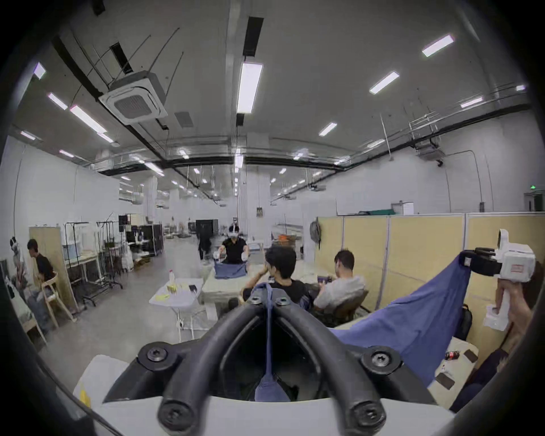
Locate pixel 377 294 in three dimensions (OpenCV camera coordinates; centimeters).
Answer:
(138.0, 99.7, 169.1)

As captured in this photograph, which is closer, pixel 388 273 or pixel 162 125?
pixel 388 273

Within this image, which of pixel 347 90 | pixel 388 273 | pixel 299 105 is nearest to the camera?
pixel 388 273

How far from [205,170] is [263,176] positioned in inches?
113.47

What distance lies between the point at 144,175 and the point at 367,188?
1068.0 cm

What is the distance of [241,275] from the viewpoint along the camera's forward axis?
2.51 metres

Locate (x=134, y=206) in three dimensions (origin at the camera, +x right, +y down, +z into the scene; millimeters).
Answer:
(-6083, -550, 5409)

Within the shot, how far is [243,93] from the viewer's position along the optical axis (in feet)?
6.55

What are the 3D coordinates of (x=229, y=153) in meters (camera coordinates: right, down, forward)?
(-1.724, -2.592, 5.963)

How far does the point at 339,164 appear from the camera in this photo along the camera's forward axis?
7258 millimetres

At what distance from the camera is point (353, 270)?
7.377 feet

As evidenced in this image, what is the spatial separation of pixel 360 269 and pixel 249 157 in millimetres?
5390

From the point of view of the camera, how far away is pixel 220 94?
382.5cm

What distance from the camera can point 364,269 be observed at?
202.0 cm

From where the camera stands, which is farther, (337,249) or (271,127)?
(271,127)

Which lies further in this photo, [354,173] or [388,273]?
[354,173]

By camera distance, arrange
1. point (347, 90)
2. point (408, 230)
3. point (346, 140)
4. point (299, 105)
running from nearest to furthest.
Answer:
point (408, 230) < point (347, 90) < point (299, 105) < point (346, 140)

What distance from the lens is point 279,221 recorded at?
760.2 cm

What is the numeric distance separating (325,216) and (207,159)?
476.8 centimetres

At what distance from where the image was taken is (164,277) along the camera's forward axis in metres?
3.32

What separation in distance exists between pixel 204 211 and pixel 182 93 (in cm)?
502.8

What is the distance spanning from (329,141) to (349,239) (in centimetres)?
653.7

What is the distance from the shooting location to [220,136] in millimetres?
6127
